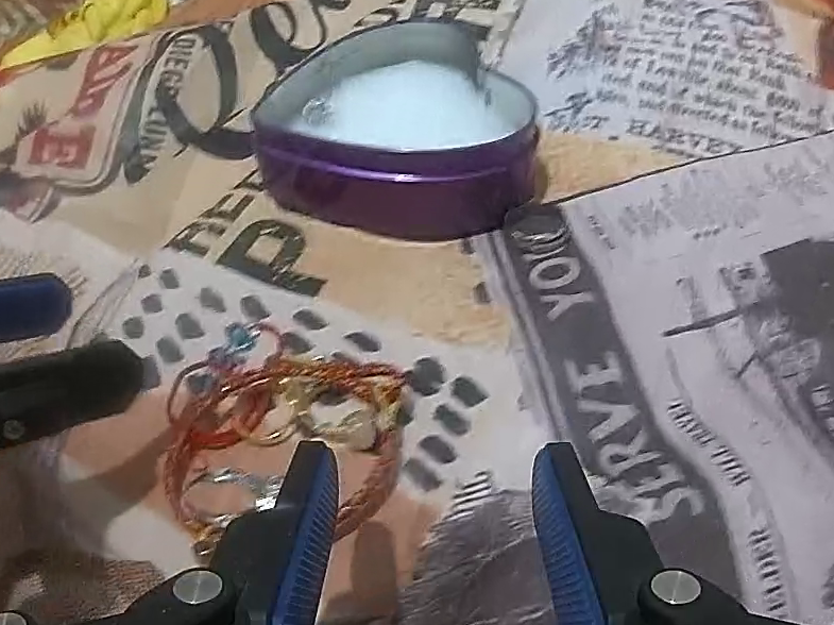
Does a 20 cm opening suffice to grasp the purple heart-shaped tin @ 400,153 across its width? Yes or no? Yes
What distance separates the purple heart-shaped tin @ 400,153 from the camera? In camera coordinates, the purple heart-shaped tin @ 400,153 has a depth of 20.2 cm.
